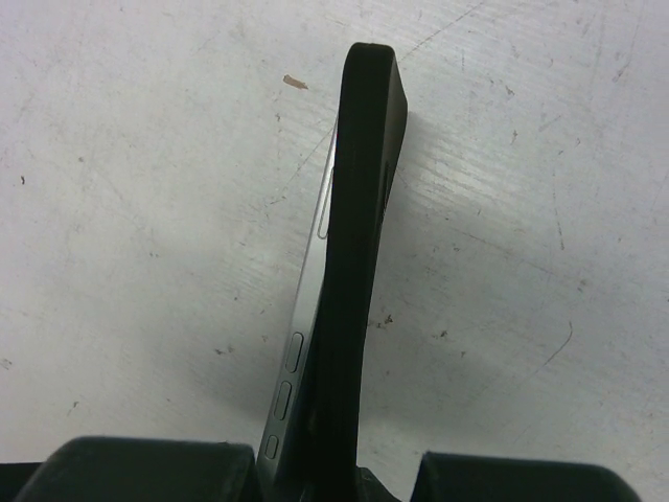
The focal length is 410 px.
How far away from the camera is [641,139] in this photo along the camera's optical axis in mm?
136

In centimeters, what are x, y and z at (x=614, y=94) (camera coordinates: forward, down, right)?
(13.5, -5.1, 9.3)

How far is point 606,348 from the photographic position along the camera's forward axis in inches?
6.18

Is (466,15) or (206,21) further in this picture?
(206,21)

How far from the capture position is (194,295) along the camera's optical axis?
19.4cm

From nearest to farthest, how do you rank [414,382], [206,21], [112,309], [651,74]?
[651,74] < [206,21] < [414,382] < [112,309]

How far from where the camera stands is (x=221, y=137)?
170 millimetres

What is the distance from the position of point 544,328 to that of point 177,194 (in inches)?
6.43

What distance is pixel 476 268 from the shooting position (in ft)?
0.526

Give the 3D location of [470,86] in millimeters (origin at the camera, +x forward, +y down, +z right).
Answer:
(144, -57, 49)

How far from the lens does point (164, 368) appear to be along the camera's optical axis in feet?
0.693

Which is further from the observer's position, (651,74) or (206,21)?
(206,21)

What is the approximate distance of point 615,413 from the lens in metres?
0.163

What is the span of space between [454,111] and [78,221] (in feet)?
0.585

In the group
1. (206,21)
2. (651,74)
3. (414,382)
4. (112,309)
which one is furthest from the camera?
(112,309)

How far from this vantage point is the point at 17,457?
0.261 m

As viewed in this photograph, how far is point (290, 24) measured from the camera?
0.499ft

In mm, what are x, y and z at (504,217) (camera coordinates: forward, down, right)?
(153, -12, 64)

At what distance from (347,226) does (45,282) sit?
0.628ft

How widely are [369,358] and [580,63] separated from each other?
13.6cm

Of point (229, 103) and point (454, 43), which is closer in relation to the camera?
point (454, 43)

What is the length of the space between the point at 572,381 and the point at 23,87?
270mm

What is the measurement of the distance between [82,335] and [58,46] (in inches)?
5.55
